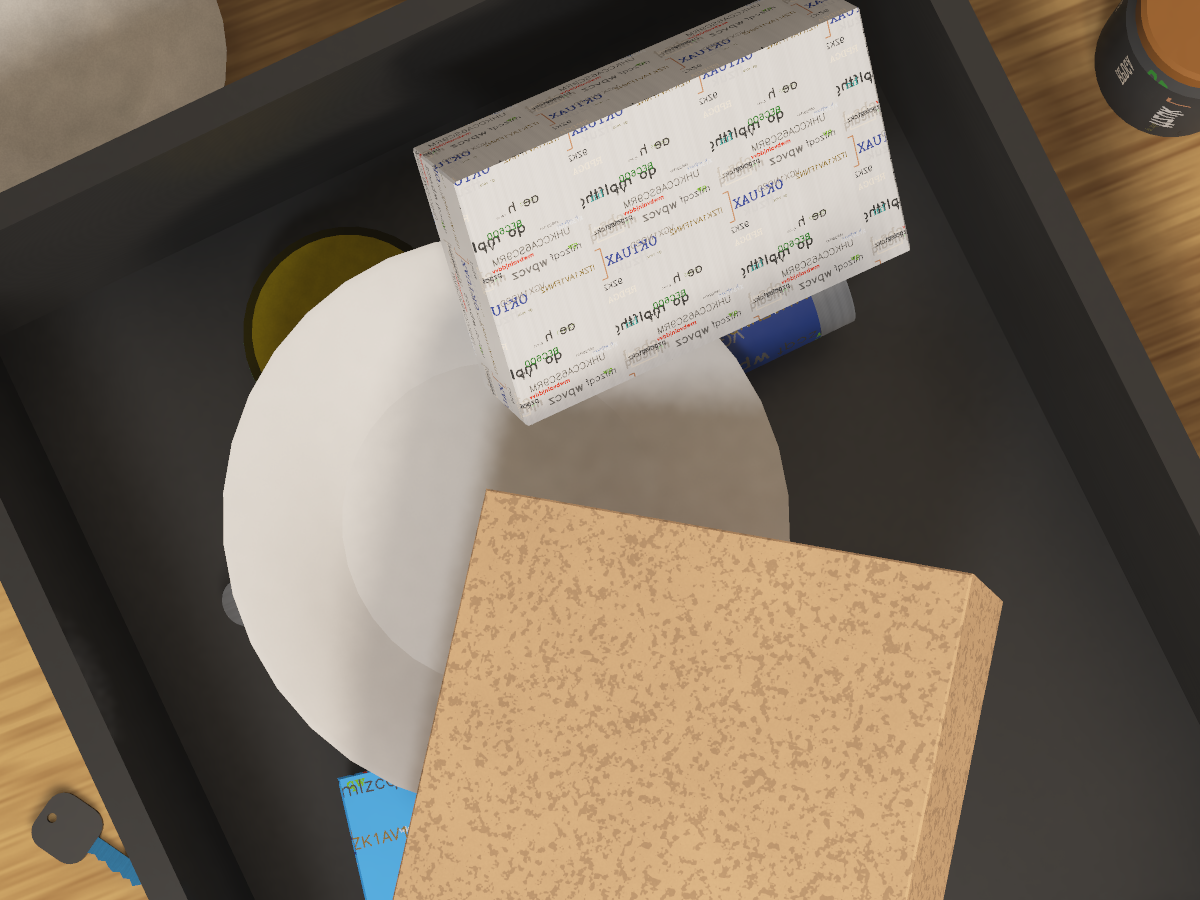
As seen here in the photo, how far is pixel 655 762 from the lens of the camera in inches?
40.37

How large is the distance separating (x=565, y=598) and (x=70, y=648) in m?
0.17

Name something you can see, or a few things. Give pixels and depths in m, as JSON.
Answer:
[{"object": "key", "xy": [78, 835], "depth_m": 1.213}]

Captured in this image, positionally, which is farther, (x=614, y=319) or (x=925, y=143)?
(x=925, y=143)

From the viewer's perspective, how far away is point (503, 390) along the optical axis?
43.20 inches

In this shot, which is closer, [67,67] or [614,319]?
[614,319]

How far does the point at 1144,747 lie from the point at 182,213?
442mm

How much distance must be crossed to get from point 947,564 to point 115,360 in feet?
1.15

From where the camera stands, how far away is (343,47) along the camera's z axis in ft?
3.52

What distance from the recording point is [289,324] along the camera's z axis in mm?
1198

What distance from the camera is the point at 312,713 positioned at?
42.99 inches

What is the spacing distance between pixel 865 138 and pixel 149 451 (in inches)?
12.98

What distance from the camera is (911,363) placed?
1.23 meters

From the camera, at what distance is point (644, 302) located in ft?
3.58

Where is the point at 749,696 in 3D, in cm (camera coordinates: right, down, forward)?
(5.1, 8.4, 102.0)

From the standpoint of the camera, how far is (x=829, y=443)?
4.031 feet

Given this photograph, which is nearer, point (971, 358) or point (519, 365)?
point (519, 365)

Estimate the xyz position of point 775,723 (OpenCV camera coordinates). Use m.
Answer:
(0.059, 0.093, 1.016)
